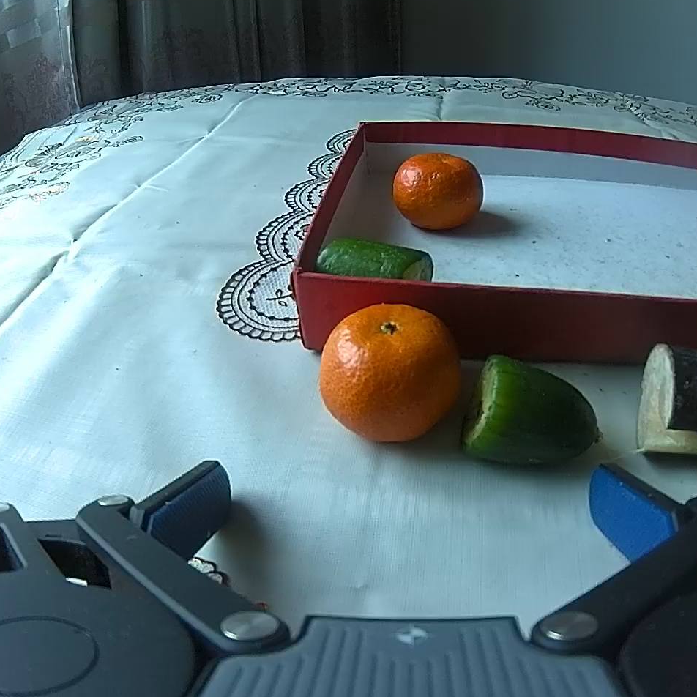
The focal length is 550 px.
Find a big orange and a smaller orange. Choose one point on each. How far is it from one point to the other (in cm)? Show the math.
Big orange: at (387, 359), depth ≈ 15.0 cm
Smaller orange: at (435, 188), depth ≈ 25.2 cm
Gap across the image ≈ 7.9 cm
Depth gap = 25.2 − 15.0 = 10.2 cm
Distance = √(gap across the image² + depth gap²) = √(7.9² + 10.2²) = 12.9 cm
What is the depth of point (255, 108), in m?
0.47
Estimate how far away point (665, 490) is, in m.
0.15
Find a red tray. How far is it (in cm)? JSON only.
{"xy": [635, 244], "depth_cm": 26.5}
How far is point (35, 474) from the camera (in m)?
0.15
